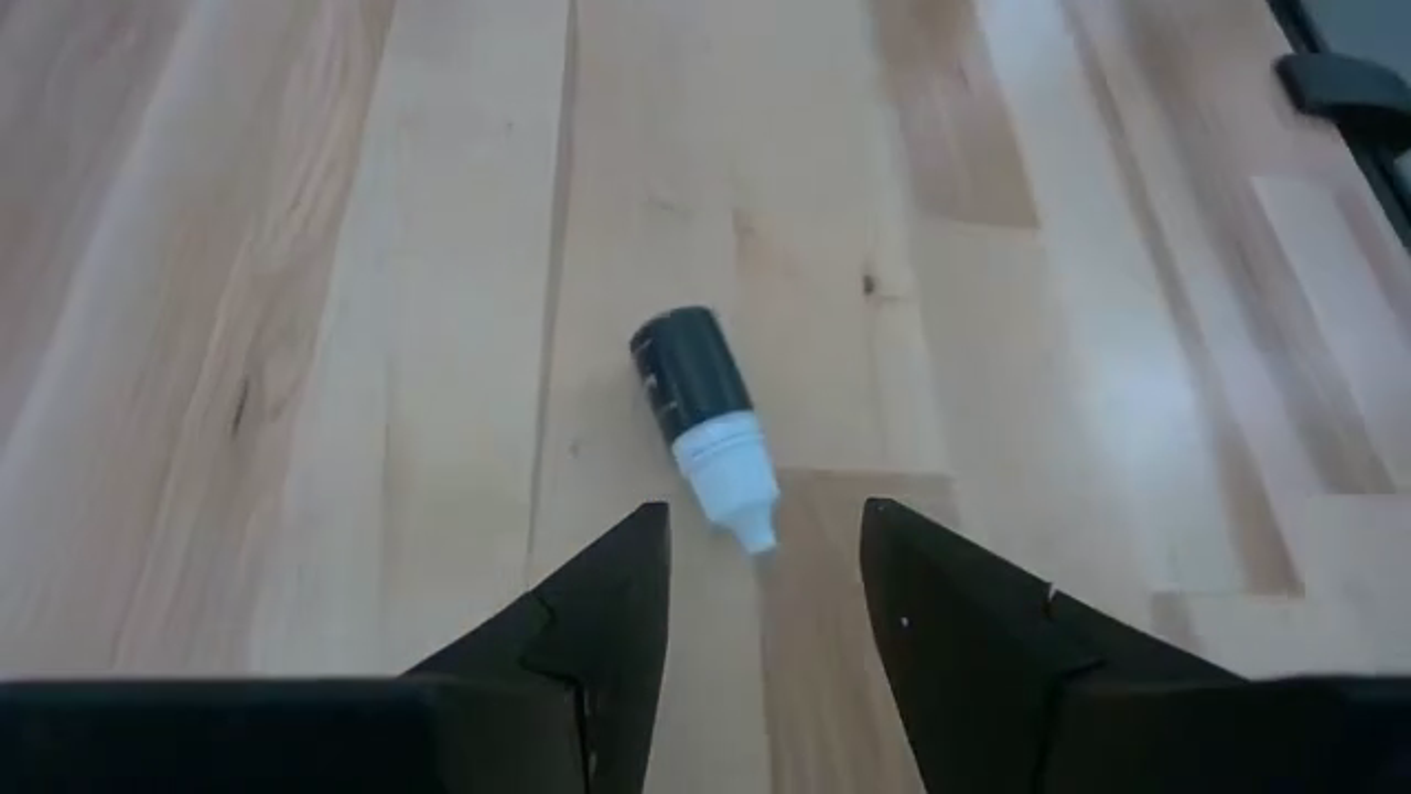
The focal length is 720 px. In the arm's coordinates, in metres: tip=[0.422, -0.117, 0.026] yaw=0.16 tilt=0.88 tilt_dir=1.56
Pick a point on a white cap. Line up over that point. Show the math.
White cap: at (722, 453)
Spot straight below the gripper: (727, 586)
Error right in the image: about -0.005 m
Error up in the image: about 0.021 m
Image right, in the arm's axes = (cos(yaw), sin(yaw)) = (cos(0.16), sin(0.16)) = (0.987, 0.159)
Image up, in the arm's axes = (-sin(yaw), cos(yaw)) = (-0.159, 0.987)
Move = error right * image right + error up * image up = -0.005 * (0.987, 0.159) + 0.021 * (-0.159, 0.987) = (-0.008, 0.020) m
Target = tip + move = (0.422, -0.117) + (-0.008, 0.020) = (0.414, -0.097) m
Length of the move = sqrt((-0.008)^2 + 0.020^2) = 0.022 m
Lined up already (within 0.02 m)? 0.022 >= 0.02, so no
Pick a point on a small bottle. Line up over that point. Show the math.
Small bottle: at (688, 371)
Spot straight below the gripper: (727, 586)
Error right in the image: about -0.011 m
Error up in the image: about 0.037 m
Image right, in the arm's axes = (cos(yaw), sin(yaw)) = (cos(0.16), sin(0.16)) = (0.987, 0.159)
Image up, in the arm's axes = (-sin(yaw), cos(yaw)) = (-0.159, 0.987)
Move = error right * image right + error up * image up = -0.011 * (0.987, 0.159) + 0.037 * (-0.159, 0.987) = (-0.017, 0.035) m
Target = tip + move = (0.422, -0.117) + (-0.017, 0.035) = (0.405, -0.082) m
Length of the move = sqrt((-0.017)^2 + 0.035^2) = 0.039 m
Lined up already (within 0.02 m)? 0.039 >= 0.02, so no
